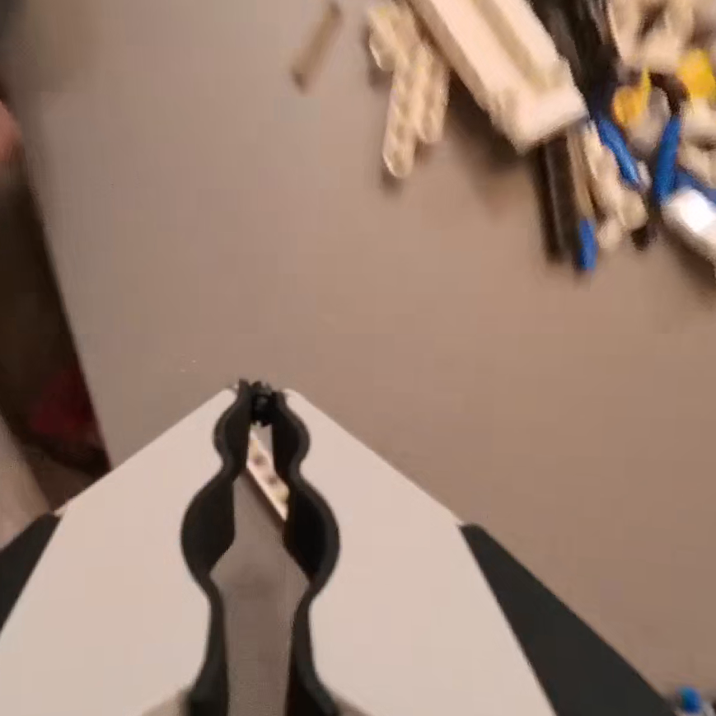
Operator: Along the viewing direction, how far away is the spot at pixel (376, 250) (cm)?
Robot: It's about 22.6cm away.
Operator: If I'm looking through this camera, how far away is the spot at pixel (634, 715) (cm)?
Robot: 6.9cm, roughly.
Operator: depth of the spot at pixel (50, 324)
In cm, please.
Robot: The spot at pixel (50, 324) sits about 31.2cm away.
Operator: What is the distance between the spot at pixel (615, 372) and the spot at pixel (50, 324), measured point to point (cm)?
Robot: Somewhere around 24.8cm.
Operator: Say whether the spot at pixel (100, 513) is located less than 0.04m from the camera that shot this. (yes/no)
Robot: No.
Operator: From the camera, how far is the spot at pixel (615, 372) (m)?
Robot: Maybe 0.228m.
